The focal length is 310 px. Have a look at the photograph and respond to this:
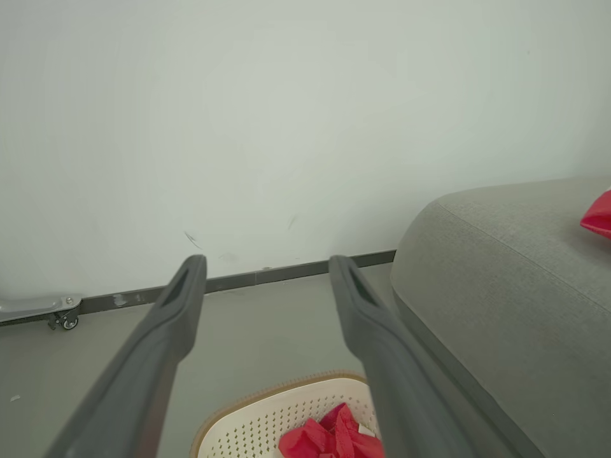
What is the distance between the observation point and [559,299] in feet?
1.412

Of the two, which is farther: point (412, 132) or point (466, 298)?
point (412, 132)

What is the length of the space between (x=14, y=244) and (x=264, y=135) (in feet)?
1.965

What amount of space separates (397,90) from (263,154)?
13.57 inches

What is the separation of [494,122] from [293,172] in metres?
0.578

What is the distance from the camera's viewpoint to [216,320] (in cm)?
75.1

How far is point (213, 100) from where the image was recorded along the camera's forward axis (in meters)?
0.623

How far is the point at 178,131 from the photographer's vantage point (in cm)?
62.5

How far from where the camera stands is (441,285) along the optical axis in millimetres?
599

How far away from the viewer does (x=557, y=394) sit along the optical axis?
0.416 metres

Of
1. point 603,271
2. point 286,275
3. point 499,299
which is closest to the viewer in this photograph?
point 603,271

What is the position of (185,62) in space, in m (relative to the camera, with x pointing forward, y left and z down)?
(0.576, 0.228, -0.318)

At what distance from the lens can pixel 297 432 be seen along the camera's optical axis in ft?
1.598

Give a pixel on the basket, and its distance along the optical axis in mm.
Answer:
(249,426), 443 mm

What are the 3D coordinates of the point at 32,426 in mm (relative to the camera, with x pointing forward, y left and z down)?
(472, 489, 356)

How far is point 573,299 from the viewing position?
1.375 feet

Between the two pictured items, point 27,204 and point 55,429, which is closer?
point 55,429

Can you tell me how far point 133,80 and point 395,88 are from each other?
563mm
